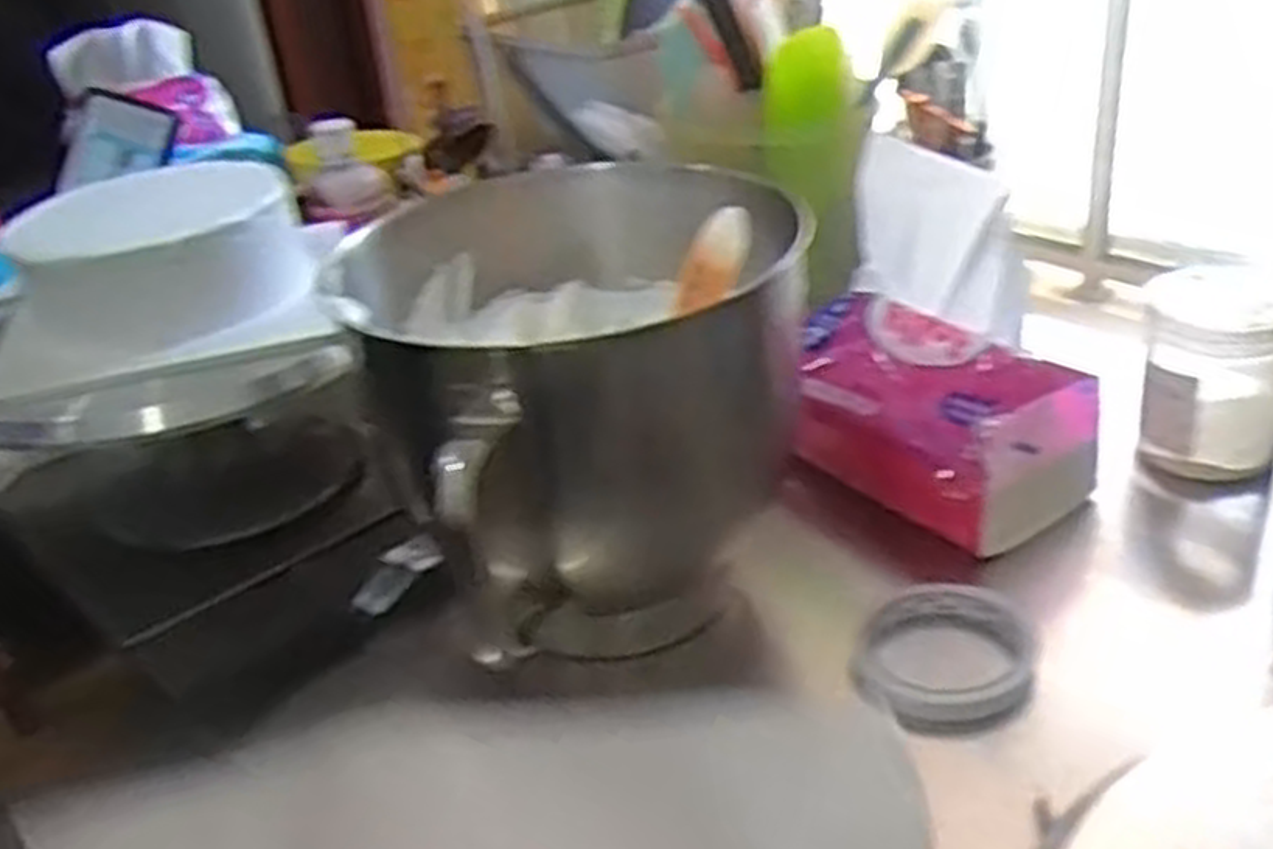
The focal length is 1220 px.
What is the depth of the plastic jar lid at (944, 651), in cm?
63.6
